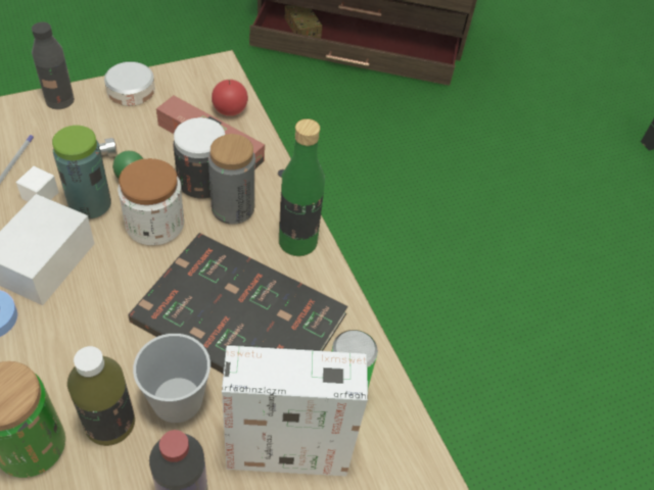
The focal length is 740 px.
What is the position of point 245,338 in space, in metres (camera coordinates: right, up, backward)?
(-0.108, -0.125, -0.979)

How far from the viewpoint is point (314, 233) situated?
1.07 m

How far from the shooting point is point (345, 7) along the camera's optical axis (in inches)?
110.51

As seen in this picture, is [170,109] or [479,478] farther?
[479,478]

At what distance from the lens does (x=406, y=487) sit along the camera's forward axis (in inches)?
35.13

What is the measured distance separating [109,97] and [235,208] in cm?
36.4

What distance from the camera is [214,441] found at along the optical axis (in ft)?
2.97

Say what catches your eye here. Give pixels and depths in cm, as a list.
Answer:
- box (292, 409): 75.6 cm
- jar (232, 178): 103.8 cm
- bottle (301, 194): 98.9 cm

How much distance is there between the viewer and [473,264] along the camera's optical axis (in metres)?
2.30

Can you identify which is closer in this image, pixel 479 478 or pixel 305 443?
pixel 305 443

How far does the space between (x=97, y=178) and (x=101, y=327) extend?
0.22 meters

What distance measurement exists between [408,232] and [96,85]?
1.28 m

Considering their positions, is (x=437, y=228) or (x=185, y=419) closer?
(x=185, y=419)

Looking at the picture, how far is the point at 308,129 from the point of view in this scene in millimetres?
933

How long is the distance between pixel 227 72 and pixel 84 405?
74.0cm

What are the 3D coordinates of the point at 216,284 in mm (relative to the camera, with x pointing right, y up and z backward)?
(-156, -55, -1029)

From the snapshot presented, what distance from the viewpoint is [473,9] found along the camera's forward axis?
2751 millimetres

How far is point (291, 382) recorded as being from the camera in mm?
740
